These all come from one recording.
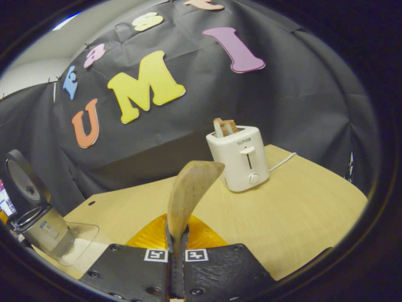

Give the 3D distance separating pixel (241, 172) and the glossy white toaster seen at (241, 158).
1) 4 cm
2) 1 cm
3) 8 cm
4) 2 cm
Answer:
1)
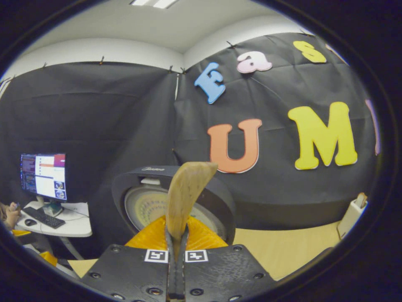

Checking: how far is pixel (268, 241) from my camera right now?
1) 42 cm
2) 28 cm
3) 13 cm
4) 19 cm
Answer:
1)
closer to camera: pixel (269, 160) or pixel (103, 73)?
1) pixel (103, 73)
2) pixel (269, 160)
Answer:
2)
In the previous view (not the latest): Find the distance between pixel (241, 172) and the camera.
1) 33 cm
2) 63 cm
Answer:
1)
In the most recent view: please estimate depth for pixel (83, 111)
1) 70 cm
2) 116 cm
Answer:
1)
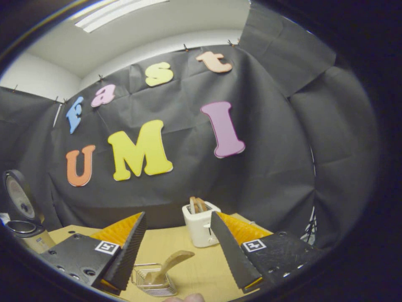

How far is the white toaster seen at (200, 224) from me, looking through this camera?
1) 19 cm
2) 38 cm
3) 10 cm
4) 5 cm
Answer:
2)
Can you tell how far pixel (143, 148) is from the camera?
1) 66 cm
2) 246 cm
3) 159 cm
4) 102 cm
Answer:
1)
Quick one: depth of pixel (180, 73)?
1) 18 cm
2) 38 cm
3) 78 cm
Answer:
3)
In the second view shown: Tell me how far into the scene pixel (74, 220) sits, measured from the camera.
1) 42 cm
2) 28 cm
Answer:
1)
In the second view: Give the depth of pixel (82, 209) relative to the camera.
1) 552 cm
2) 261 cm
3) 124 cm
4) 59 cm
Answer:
4)
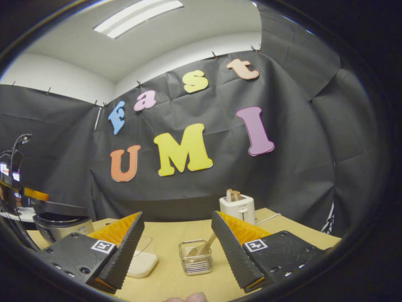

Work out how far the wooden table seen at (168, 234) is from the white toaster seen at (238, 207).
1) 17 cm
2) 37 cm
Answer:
2)
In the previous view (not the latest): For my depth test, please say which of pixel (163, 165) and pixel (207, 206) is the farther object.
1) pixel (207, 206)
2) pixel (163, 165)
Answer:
2)
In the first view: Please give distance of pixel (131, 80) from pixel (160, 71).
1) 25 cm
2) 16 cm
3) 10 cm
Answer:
2)
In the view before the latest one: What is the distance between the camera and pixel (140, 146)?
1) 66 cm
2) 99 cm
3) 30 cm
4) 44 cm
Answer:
1)
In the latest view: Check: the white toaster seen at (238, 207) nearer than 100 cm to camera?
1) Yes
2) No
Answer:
1)
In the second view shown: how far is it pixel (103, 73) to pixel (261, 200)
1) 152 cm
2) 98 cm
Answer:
1)
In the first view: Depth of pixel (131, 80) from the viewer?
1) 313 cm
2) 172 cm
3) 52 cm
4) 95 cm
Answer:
3)
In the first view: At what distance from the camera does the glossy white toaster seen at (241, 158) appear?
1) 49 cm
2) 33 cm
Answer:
2)
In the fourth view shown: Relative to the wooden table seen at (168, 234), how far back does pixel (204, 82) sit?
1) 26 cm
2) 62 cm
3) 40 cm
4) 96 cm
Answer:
3)
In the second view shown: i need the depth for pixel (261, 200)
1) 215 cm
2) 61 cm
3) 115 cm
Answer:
2)
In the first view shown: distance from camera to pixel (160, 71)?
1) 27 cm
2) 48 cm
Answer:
2)
